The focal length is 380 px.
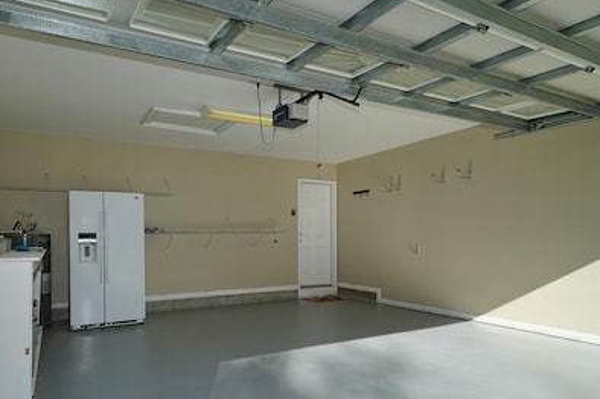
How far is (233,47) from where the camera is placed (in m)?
2.94

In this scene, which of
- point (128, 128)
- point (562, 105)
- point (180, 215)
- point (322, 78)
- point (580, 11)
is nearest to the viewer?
point (580, 11)

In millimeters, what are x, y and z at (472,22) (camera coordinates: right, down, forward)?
(1012, -1052, 2527)

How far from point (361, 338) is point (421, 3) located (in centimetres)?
352

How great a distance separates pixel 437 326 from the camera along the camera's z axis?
204 inches

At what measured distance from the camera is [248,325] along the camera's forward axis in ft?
16.6

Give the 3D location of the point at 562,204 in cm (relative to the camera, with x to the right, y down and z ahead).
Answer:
(304, 10, 487)

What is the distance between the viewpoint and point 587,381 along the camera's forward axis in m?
3.36

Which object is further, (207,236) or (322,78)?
(207,236)

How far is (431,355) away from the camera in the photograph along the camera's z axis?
3911 millimetres

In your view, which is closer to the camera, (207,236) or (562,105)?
(562,105)

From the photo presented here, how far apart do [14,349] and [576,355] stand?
510 centimetres

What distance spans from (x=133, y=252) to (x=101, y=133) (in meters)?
1.78

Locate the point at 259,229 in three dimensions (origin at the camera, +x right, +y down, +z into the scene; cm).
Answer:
(-80, 58, 690)

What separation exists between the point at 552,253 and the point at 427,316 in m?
1.86

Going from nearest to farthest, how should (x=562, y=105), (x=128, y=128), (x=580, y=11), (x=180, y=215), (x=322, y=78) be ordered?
(x=580, y=11), (x=322, y=78), (x=562, y=105), (x=128, y=128), (x=180, y=215)

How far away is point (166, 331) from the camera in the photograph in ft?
15.0

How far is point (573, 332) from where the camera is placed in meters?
4.65

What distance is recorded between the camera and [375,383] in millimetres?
3130

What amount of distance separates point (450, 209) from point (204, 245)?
394 centimetres

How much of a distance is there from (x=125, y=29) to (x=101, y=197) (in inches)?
116

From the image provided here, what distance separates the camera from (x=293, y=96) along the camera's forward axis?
4.08 m

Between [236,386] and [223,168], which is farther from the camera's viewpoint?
[223,168]
